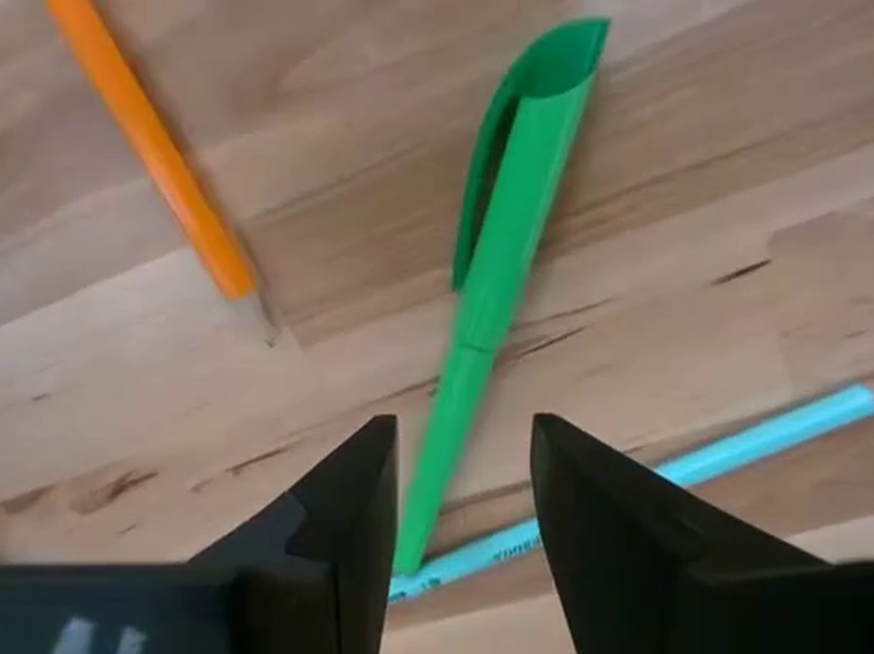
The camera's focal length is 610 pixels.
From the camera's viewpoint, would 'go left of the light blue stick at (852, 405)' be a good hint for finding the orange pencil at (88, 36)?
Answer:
yes
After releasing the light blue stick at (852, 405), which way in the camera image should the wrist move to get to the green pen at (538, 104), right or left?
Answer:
left
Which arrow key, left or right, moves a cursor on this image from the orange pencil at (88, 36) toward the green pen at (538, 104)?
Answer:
right
